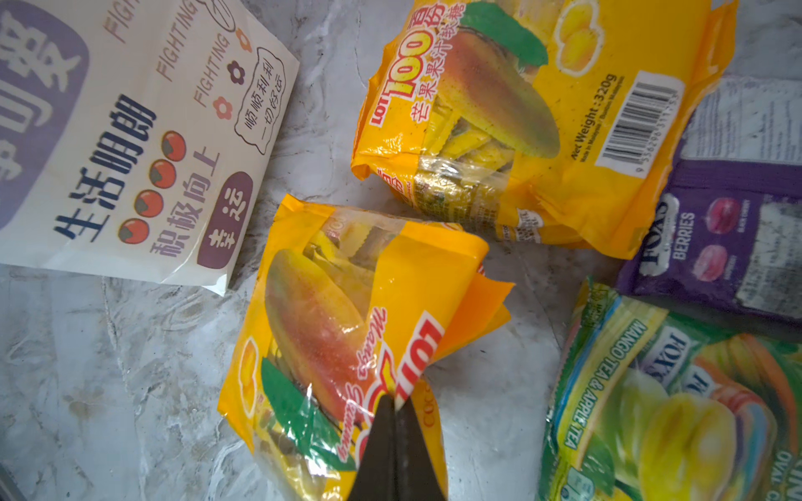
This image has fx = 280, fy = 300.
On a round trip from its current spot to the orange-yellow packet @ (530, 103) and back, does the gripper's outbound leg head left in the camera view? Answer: No
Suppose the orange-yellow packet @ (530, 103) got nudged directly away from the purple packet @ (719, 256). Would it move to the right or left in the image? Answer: Left
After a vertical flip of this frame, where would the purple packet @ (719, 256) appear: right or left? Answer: Right
